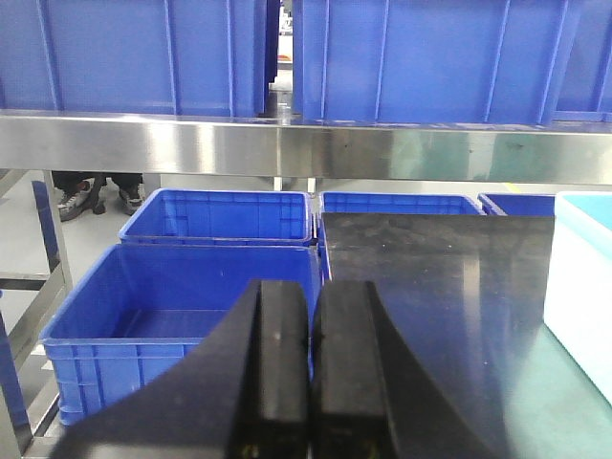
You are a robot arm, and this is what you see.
distance from camera to the spot at pixel column 448, row 107 (centimetres)	58
distance from camera to the spot at pixel column 256, row 251 (centimetres)	112
Distance (the spot at pixel column 184, row 163, the spot at pixel column 415, row 154) (centimetres)	25
more remote of the spot at pixel column 290, row 287 and the spot at pixel column 184, row 163	spot at pixel column 184, row 163
